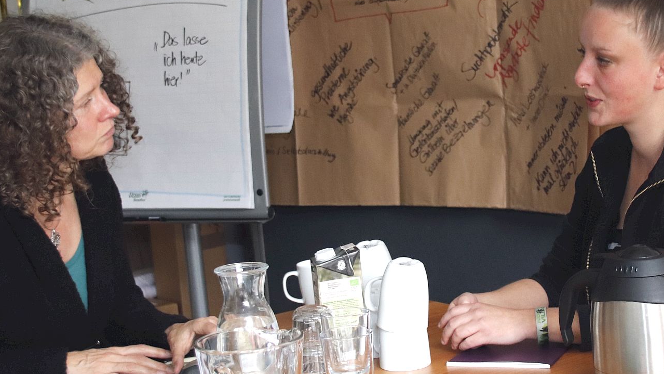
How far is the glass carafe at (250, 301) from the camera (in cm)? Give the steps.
Edges: (246, 262), (246, 328)
Actual span ≈ 9.9 cm
Span in the image = 328 − 262 = 66 px
Focal length ≈ 870 px
Depth = focal length × actual span / span in the image = 870 × 9.9 / 66 = 130.5 cm
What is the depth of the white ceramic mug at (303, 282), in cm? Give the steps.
Edges: (304, 260), (304, 304)
Actual span ≈ 7.8 cm
Span in the image = 304 − 260 = 44 px
Depth = focal length × actual span / span in the image = 870 × 7.8 / 44 = 154.2 cm
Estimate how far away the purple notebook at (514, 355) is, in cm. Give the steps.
Edges: (456, 354), (563, 353)
Actual span ≈ 16.8 cm
Span in the image = √((563 − 456)² + (354 − 353)²) = 107 px
Depth = focal length × actual span / span in the image = 870 × 16.8 / 107 = 136.6 cm
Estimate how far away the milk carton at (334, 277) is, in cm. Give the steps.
Edges: (334, 248), (340, 309)
Actual span ≈ 10.0 cm
Span in the image = √((340 − 334)² + (309 − 248)²) = 61 px
Depth = focal length × actual span / span in the image = 870 × 10.0 / 61 = 142.6 cm
